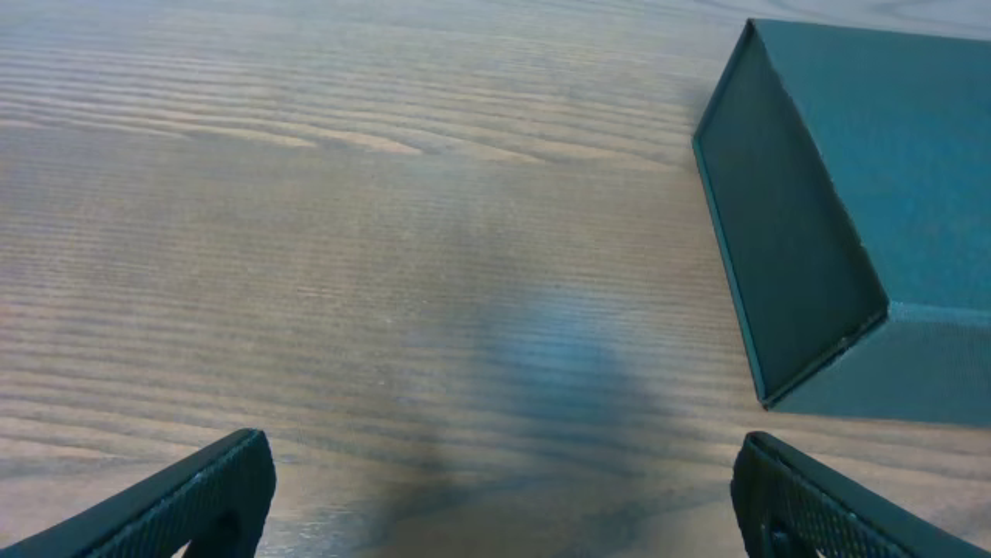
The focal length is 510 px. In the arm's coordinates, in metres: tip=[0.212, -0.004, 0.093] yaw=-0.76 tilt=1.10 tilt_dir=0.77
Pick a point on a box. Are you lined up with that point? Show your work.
Box: at (844, 132)
Spot straight below the gripper: (470, 548)
Error right in the image ~ 0.145 m
Error up in the image ~ 0.142 m
Image right, in the arm's axes = (cos(yaw), sin(yaw)) = (cos(-0.76), sin(-0.76)) = (0.725, -0.689)
Image up, in the arm's axes = (-sin(yaw), cos(yaw)) = (0.689, 0.725)
Move = error right * image right + error up * image up = 0.145 * (0.725, -0.689) + 0.142 * (0.689, 0.725) = (0.203, 0.003) m
Goal = tip + move = (0.212, -0.004) + (0.203, 0.003) = (0.415, -0.001) m
Distance to move = sqrt(0.203**2 + 0.003**2) = 0.203 m
Lined up (within 0.02 m)? 0.203 >= 0.02, so no
